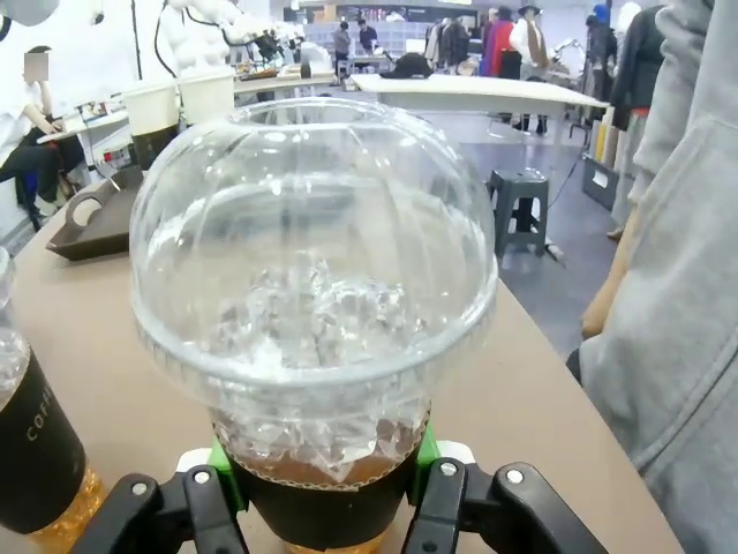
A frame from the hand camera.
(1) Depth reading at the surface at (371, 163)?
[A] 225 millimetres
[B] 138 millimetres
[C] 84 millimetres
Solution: [C]
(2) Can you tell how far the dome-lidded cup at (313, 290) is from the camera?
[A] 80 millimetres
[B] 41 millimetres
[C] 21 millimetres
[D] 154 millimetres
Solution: [A]
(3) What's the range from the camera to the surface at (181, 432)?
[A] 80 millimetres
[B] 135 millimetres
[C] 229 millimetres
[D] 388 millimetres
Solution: [C]
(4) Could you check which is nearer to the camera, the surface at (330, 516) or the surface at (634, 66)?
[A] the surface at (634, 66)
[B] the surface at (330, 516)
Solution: [B]
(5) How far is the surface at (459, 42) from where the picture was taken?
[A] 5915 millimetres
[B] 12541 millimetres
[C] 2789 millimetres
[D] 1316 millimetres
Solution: [A]
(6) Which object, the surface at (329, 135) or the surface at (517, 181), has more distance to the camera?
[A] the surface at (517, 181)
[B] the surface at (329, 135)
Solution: [A]
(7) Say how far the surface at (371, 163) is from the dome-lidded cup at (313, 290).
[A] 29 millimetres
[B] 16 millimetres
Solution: [A]
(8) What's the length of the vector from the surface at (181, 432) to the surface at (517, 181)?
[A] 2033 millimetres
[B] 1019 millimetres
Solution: [A]
